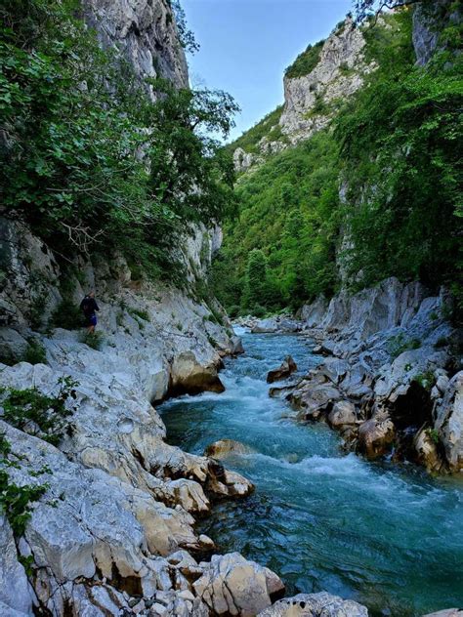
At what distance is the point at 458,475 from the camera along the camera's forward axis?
7484mm

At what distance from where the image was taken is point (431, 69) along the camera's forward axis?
10.1 metres

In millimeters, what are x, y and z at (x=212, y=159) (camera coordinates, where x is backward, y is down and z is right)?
(-17344, -7328, -937)

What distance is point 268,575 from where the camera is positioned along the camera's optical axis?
451 centimetres

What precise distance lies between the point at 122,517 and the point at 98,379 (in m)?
3.91

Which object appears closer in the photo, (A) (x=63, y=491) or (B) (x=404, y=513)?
(A) (x=63, y=491)

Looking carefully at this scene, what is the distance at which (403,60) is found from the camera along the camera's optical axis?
1889 centimetres

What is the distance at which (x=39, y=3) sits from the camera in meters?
9.35

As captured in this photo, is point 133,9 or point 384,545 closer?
point 384,545

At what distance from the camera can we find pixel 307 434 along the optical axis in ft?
33.4

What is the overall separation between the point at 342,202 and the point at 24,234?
1216 inches

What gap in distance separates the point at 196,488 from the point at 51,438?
268cm

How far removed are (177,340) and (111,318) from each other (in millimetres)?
3212

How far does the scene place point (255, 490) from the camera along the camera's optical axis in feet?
23.8

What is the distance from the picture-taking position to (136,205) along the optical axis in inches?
279

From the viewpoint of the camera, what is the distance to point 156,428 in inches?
301

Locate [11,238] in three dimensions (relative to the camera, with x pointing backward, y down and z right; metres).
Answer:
(-9.16, -1.81, -5.72)

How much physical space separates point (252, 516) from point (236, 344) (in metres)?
15.8

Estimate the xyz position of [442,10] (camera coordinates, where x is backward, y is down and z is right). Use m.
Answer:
(-15.66, -13.25, 9.39)

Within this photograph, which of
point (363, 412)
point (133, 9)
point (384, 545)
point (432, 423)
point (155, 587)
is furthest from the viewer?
point (133, 9)

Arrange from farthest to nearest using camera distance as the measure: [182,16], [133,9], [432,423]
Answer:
[182,16], [133,9], [432,423]

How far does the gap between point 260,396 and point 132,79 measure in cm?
1543

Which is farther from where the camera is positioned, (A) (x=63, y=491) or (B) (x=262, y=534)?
(B) (x=262, y=534)
